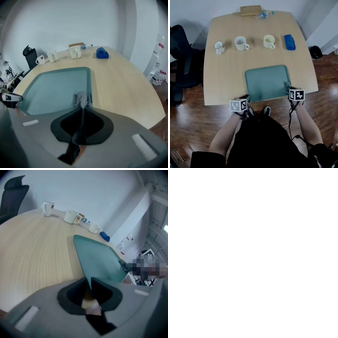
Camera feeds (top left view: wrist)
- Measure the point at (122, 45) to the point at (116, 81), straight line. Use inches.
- 37.9 in
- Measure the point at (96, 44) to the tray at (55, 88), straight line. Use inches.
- 35.3 in
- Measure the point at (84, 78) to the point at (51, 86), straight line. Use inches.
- 5.6 in
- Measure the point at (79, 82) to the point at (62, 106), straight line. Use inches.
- 3.9 in
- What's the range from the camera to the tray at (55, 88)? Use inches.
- 7.0 in
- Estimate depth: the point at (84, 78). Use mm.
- 192 mm
